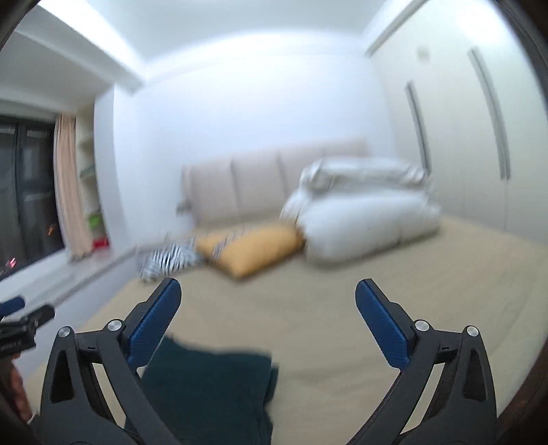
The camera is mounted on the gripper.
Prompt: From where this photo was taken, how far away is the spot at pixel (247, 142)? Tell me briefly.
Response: Estimated at 1.73 m.

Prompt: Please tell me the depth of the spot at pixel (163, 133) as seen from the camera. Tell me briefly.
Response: That's 1.72 m.

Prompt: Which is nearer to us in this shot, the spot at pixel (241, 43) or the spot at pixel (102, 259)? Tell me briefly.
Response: The spot at pixel (102, 259) is the nearer one.

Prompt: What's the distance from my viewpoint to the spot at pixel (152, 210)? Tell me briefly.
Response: The camera is 1.82 m from the spot at pixel (152, 210).

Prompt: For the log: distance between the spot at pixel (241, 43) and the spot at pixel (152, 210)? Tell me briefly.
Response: 1.89 m or so.

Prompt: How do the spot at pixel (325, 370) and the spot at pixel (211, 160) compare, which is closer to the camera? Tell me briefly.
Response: The closer one is the spot at pixel (325, 370).

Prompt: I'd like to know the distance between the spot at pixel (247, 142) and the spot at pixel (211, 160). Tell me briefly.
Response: My estimate is 0.35 m.

